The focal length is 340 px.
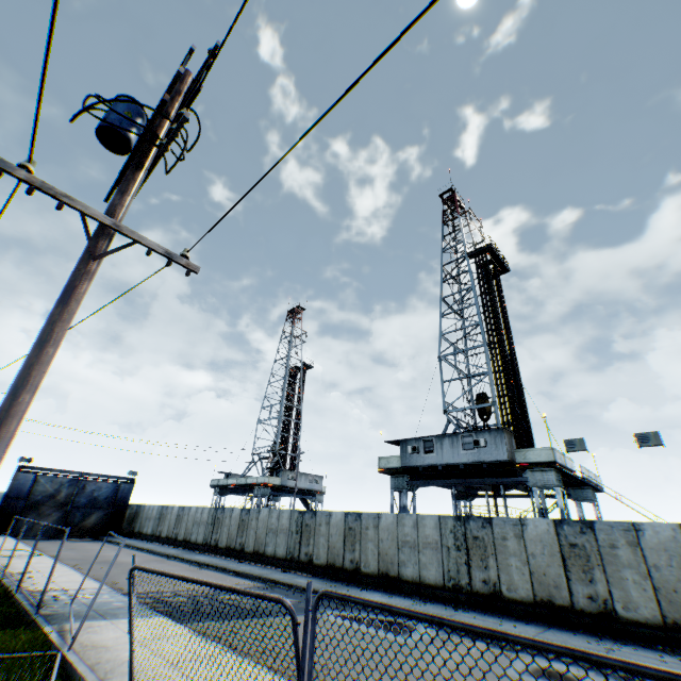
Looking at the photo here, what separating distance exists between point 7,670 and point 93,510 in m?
39.5

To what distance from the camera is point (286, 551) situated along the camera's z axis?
867 inches

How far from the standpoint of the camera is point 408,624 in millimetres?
12016

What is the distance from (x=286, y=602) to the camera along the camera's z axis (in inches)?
150

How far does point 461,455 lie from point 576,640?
32.8ft

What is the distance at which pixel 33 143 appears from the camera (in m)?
3.60

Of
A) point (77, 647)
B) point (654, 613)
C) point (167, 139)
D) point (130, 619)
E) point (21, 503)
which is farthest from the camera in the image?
point (21, 503)

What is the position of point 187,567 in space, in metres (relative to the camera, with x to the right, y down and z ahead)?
(-9.53, 14.18, 21.25)

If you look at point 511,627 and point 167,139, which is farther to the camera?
point 511,627

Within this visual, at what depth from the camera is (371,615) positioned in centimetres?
1284

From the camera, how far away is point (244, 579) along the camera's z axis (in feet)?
60.7

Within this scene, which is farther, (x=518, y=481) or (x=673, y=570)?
(x=518, y=481)

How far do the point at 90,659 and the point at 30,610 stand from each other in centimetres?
519

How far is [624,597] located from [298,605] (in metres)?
11.5

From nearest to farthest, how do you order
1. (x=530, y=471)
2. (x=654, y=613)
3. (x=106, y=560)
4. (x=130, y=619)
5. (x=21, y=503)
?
(x=130, y=619)
(x=654, y=613)
(x=530, y=471)
(x=106, y=560)
(x=21, y=503)

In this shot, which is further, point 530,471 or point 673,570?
point 530,471

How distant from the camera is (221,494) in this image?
150 ft

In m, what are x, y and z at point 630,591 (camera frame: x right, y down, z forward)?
(9.61, 8.31, 11.29)

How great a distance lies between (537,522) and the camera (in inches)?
538

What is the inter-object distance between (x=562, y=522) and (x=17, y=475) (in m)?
45.9

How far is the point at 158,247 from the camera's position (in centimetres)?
472

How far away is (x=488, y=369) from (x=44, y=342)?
1017 inches

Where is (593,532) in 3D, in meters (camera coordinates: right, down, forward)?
(9.24, 7.02, 12.45)
